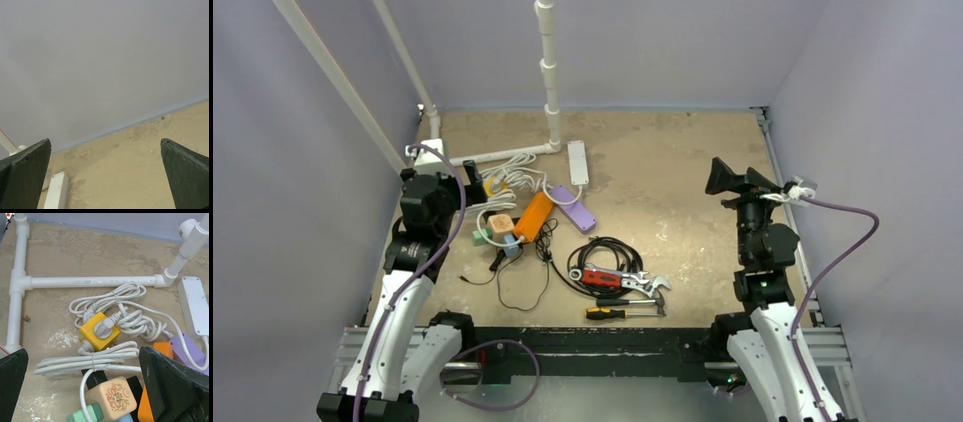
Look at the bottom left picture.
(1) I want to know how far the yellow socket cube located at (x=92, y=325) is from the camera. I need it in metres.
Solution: 0.353 metres
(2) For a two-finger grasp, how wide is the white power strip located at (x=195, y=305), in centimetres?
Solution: 5.8 centimetres
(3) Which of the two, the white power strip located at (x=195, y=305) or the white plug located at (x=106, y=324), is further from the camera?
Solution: The white power strip
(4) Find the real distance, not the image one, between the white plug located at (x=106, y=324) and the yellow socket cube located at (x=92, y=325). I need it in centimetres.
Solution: 3.3 centimetres
